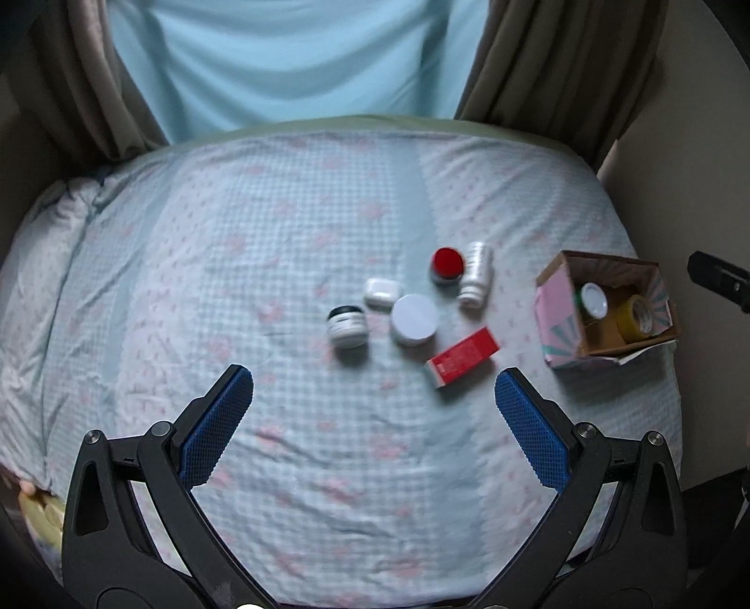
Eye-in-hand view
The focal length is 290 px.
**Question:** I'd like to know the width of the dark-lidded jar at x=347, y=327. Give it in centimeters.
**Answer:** approx. 5.3 cm

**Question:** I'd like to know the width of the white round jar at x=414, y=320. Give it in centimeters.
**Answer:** approx. 6.9 cm

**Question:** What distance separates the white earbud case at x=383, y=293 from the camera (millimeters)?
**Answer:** approx. 442 mm

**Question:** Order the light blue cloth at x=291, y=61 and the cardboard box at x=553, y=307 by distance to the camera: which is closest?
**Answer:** the cardboard box

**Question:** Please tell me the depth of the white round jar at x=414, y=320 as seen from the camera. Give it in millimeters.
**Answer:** approx. 399 mm

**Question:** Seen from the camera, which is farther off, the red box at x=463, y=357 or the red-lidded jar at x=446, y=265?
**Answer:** the red-lidded jar

